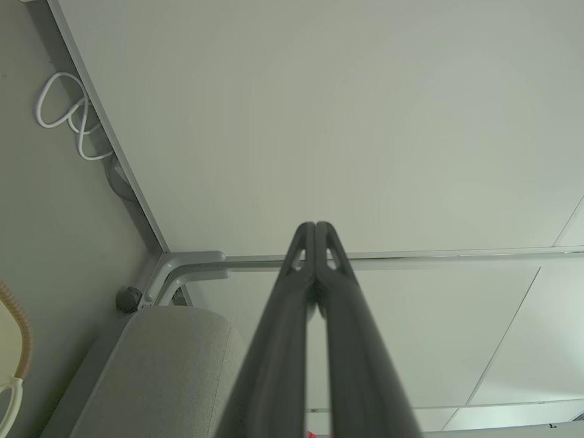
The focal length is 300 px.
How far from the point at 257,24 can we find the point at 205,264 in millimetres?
683

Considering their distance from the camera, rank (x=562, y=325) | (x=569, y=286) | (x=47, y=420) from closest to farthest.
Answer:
1. (x=47, y=420)
2. (x=569, y=286)
3. (x=562, y=325)

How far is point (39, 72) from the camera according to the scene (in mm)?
620

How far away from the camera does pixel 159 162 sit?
2.484ft

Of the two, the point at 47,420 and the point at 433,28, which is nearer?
the point at 433,28

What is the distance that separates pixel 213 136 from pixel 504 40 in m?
0.638

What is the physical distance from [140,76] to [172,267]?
54.6cm

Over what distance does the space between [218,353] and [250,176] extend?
1.325 feet

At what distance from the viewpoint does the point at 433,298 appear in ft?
3.286

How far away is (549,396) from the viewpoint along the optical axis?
140.7 cm

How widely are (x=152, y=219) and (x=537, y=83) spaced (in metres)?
0.996

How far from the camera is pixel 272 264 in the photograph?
95.6 centimetres

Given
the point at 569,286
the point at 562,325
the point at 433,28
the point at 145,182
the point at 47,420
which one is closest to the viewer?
the point at 433,28

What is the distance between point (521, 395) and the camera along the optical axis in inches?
55.73

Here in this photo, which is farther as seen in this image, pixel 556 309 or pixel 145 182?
pixel 556 309

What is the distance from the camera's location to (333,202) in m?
0.789

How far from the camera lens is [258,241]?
89.7 cm

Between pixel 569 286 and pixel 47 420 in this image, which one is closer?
pixel 47 420

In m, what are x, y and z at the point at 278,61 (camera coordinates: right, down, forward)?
(-0.026, -0.316, 0.590)

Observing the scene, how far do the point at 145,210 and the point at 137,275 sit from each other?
0.674ft

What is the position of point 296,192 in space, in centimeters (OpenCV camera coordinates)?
(1.5, -7.0, 78.1)

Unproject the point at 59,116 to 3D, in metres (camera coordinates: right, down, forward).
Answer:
(-0.495, -0.220, 0.668)

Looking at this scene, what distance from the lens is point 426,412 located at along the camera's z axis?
4.992 feet
